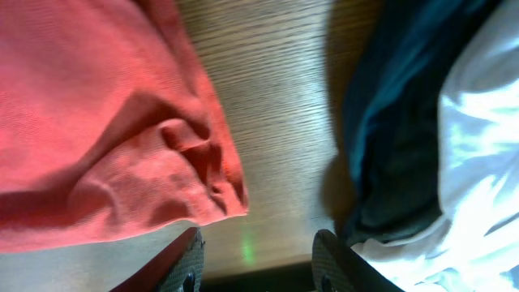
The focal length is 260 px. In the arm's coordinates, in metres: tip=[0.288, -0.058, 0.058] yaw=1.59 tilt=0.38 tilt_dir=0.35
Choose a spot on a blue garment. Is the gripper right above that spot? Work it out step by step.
Blue garment: pixel (426, 31)
Spot straight below the gripper: (241, 119)
Error right in the image ≈ 0.062 m
Error up in the image ≈ 0.057 m
Image right, in the arm's axes = (cos(yaw), sin(yaw)) = (cos(1.59), sin(1.59)) = (-0.019, 1.000)
Image up, in the arm's axes = (-sin(yaw), cos(yaw)) = (-1.000, -0.019)
Move = error right · image right + error up · image up = 0.062 · (-0.019, 1.000) + 0.057 · (-1.000, -0.019) = (-0.058, 0.061) m
Goal = tip + move = (0.288, -0.058) + (-0.058, 0.061) = (0.230, 0.003) m
Distance to move = √((-0.058)² + 0.061²) = 0.084 m
Lined up (within 0.02 m)? 0.084 ≥ 0.02, so no
